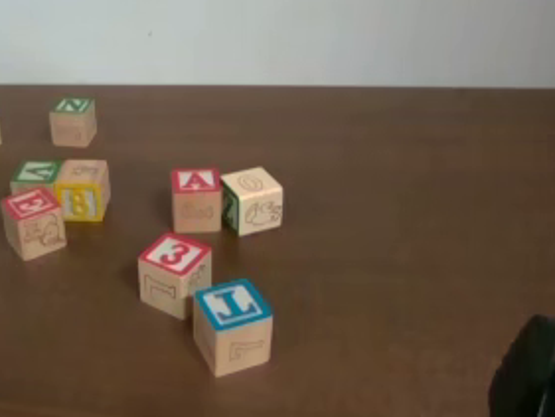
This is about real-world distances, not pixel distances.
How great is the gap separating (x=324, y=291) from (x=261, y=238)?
0.191 feet

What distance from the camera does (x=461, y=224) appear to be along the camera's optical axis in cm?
44.8

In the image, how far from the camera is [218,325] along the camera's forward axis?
0.31 m

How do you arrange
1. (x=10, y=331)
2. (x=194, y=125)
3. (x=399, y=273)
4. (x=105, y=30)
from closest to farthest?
(x=10, y=331), (x=399, y=273), (x=194, y=125), (x=105, y=30)

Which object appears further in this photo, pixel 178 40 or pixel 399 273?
pixel 178 40

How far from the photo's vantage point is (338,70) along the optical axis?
0.62 meters

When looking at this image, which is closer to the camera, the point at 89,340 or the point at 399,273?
the point at 89,340

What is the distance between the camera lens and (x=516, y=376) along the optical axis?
100 millimetres

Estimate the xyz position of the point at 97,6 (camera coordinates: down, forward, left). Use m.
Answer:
(-0.187, 0.565, 0.165)

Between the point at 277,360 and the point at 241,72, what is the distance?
1.141 feet

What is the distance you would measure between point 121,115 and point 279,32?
0.17 metres

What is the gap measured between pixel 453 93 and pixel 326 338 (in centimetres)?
34.7

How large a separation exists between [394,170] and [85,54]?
0.30m

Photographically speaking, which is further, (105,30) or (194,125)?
(105,30)

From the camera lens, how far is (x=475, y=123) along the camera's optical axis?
0.57 meters

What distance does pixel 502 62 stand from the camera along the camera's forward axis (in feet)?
2.06

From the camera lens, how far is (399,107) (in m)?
0.59

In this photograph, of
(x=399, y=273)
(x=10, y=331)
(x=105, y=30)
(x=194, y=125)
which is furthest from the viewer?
(x=105, y=30)

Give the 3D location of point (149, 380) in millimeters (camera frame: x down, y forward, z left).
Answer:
(84, 313, 63)

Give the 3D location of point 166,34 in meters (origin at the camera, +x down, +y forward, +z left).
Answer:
(-0.163, 0.585, 0.103)

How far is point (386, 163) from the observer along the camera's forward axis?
50.9cm

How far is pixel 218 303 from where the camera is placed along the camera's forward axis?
0.32 m

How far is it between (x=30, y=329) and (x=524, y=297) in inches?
10.65
